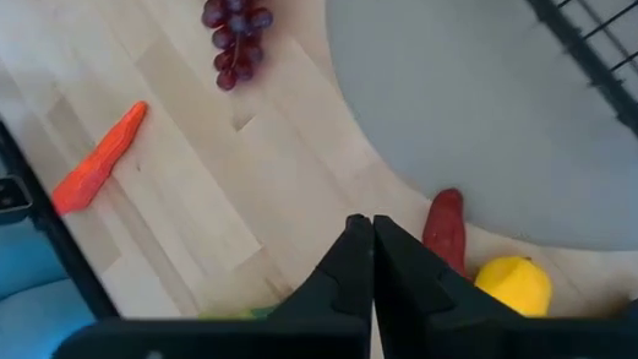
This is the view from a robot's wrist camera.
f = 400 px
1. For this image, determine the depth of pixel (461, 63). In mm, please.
293 millimetres
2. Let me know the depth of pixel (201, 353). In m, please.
0.037 metres
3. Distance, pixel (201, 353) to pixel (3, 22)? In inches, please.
22.9 inches
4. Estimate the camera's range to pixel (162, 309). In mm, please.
406 millimetres
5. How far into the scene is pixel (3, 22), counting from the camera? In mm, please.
458 millimetres
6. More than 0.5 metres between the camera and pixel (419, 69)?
no
